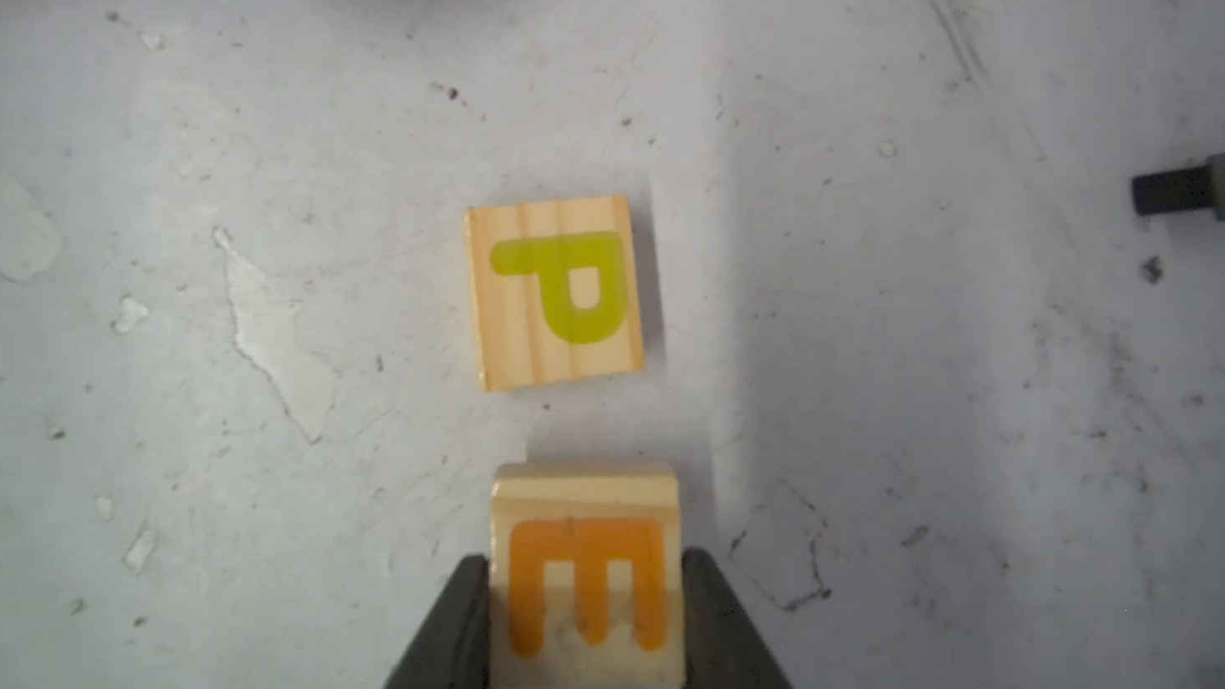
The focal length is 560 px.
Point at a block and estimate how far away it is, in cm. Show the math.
Pixel: (584, 576)
Edges: (490, 576), (680, 575)
Size in pixels = sqrt((680 - 490)^2 + (576 - 575)^2) = 190 px
True size ≈ 3.0 cm
Distance = focal length * true size / size in pixels = 560 * 3.0 / 190 = 8.8 cm
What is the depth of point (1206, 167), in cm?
12.6
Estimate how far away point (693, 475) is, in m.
0.115
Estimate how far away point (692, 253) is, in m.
0.117
